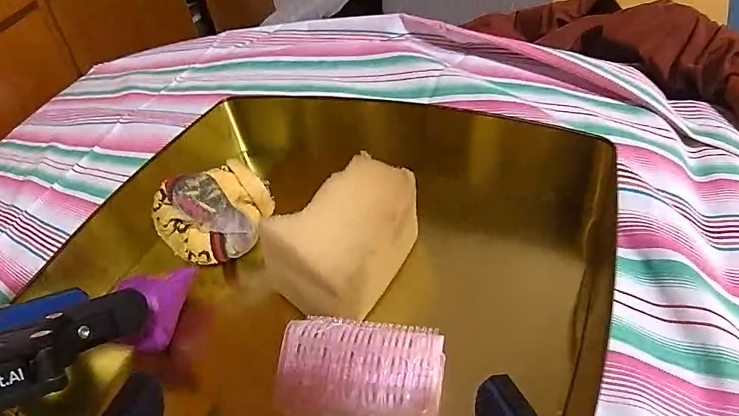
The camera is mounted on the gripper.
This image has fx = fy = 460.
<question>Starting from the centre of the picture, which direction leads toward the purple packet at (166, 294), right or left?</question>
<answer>left</answer>
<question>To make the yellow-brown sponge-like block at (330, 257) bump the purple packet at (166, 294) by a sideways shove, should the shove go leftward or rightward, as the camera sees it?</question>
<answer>leftward</answer>
